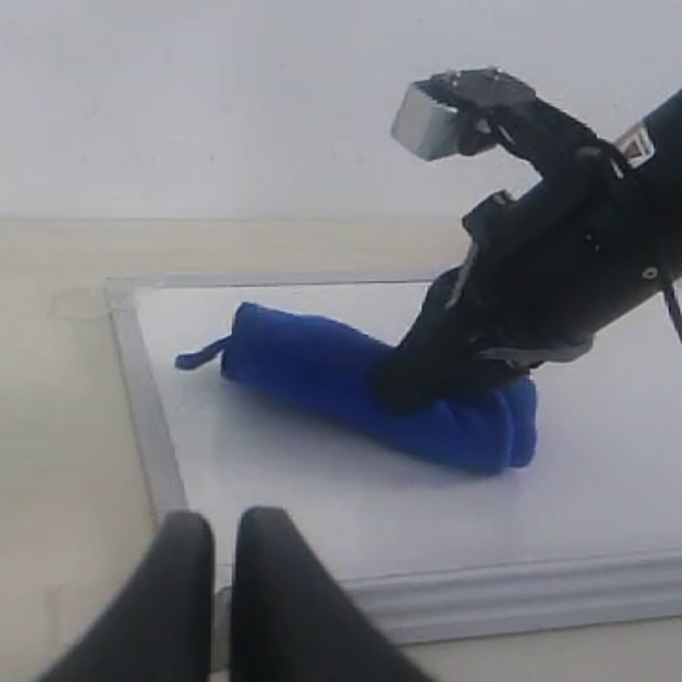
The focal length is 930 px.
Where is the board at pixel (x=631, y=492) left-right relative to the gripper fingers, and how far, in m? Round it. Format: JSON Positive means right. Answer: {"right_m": 0.19}
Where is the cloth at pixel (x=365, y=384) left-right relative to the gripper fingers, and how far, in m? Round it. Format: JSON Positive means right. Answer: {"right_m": 0.06}
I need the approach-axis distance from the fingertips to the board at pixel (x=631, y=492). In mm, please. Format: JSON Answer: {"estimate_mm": 289}
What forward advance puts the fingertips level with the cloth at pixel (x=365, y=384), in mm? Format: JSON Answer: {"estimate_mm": 312}
